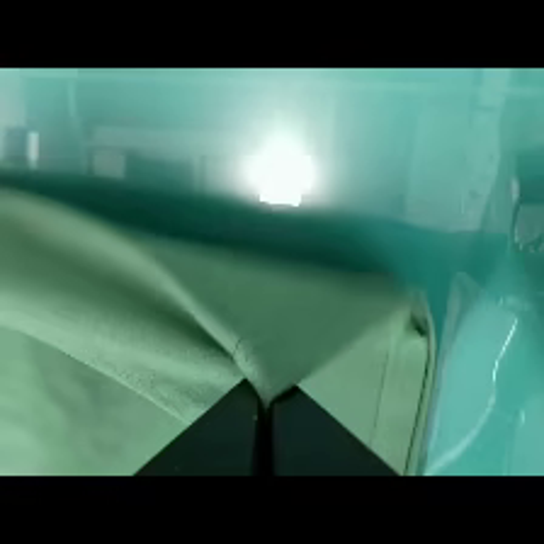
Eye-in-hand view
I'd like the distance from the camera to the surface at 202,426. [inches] 5.0 inches or so.
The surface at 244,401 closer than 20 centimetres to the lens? yes
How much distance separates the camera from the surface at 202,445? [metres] Looks like 0.116 metres.
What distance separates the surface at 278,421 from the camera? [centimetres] Around 13.4 centimetres.
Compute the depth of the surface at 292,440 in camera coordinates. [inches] The surface at 292,440 sits about 4.7 inches away.
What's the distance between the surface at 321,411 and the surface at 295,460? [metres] 0.022 metres or so.
